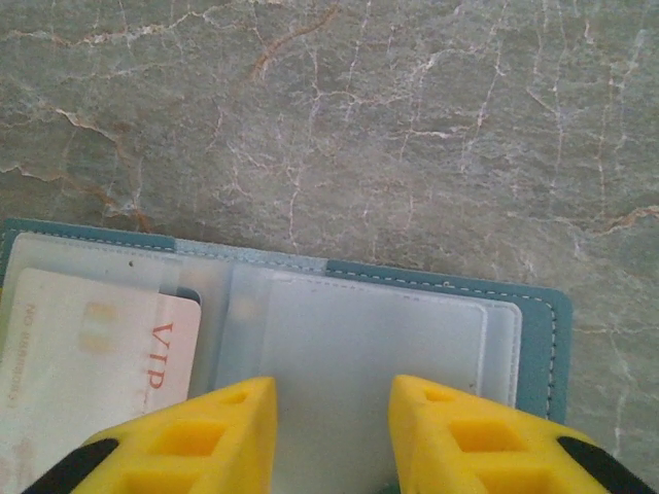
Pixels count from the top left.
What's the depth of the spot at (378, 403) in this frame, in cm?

Estimated at 9.6 cm.

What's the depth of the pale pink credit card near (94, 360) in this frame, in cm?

Estimated at 10.4 cm.

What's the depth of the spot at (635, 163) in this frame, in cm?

Estimated at 9.4 cm.

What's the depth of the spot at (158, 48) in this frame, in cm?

Estimated at 11.8 cm.

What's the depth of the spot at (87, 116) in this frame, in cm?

Estimated at 12.0 cm.

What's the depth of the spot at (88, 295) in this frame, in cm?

Estimated at 10.8 cm.

